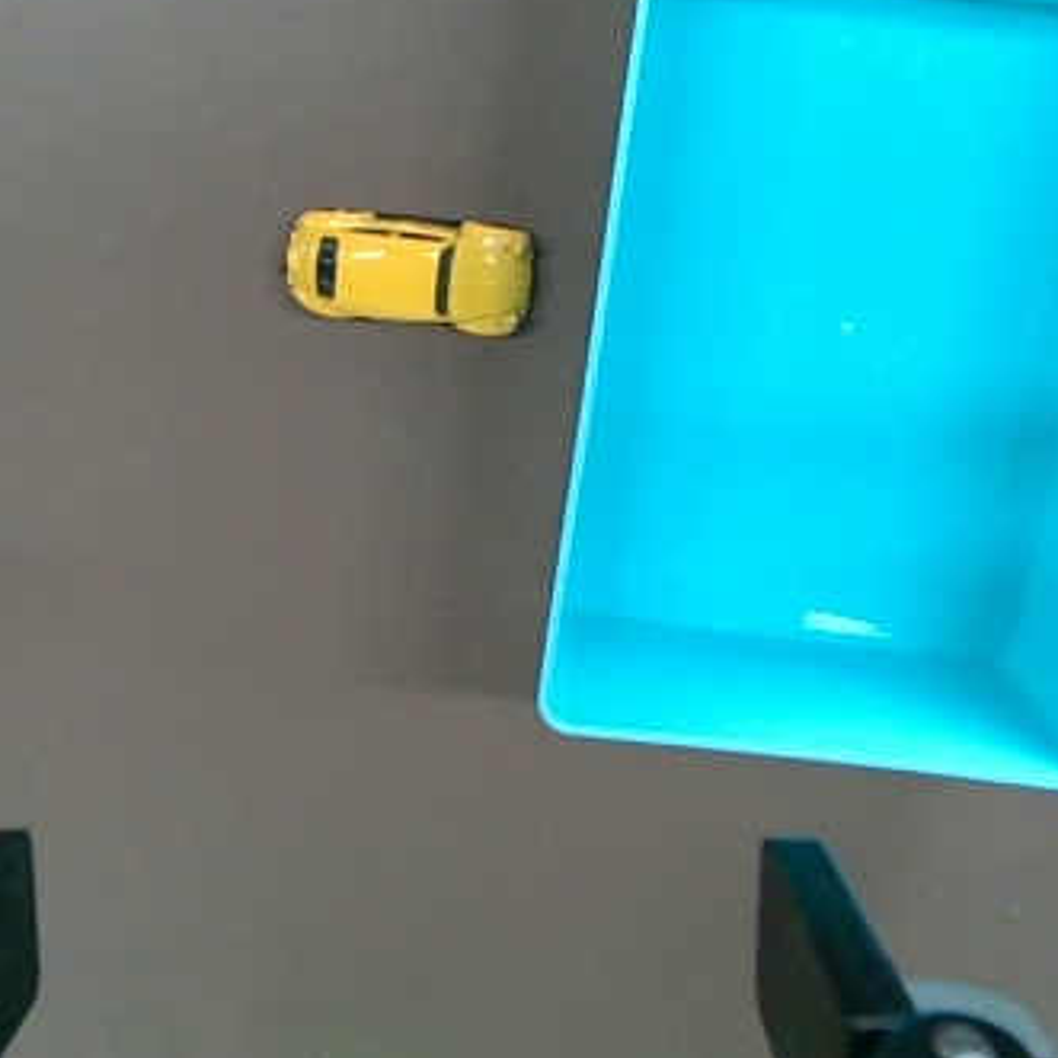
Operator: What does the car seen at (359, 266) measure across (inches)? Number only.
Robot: 1.7
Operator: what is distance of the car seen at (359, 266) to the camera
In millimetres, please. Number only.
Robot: 519
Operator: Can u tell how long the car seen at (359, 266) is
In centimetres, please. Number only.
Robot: 10.7
